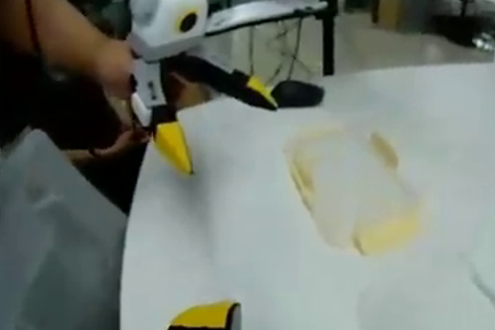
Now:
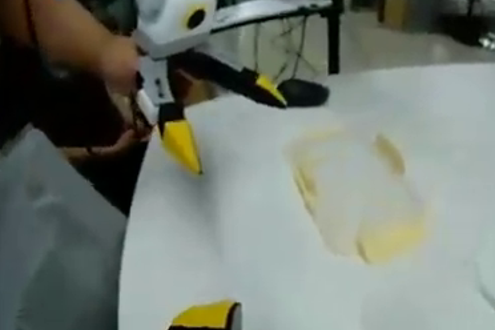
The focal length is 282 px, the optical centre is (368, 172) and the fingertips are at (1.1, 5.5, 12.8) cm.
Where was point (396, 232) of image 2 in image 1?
[392, 226]
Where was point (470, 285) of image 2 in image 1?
[465, 275]
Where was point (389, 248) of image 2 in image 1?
[384, 240]
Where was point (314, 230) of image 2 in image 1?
[312, 225]
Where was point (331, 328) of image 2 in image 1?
[330, 319]
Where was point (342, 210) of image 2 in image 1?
[338, 206]
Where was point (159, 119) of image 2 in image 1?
[151, 121]
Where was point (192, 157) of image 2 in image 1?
[184, 158]
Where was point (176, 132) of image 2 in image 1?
[168, 133]
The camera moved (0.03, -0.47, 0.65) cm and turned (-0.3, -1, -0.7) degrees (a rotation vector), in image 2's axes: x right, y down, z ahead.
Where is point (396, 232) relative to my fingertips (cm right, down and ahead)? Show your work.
Same point in image 1: (392, 226)
Lens distortion: small
Without the rotation = (392, 226) rotated by (0.3, 1, 0.7) degrees = (396, 225)
Disparity in y = 225 - 232 = -7 px, too small to triangulate
Estimated depth ≈ 25.5 cm
Right of the camera ≈ 2.6 cm
Down from the camera ≈ 5.6 cm
Offset = (right, down, depth) - fingertips = (2.6, 5.6, 25.5) - (1.1, 5.5, 12.8) = (1.5, 0.1, 12.7) cm
Would the fingertips close on that exact spot? no
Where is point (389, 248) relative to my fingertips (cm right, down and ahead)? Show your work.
Same point in image 1: (384, 240)
Lens distortion: small
Without the rotation = (384, 240) rotated by (0.3, 1, 0.7) degrees = (388, 239)
Disparity in y = 239 - 248 = -9 px, too small to triangulate
Estimated depth ≈ 24.3 cm
Right of the camera ≈ 1.8 cm
Down from the camera ≈ 6.7 cm
Offset = (right, down, depth) - fingertips = (1.8, 6.7, 24.3) - (1.1, 5.5, 12.8) = (0.7, 1.2, 11.5) cm
Would the fingertips close on that exact spot? no
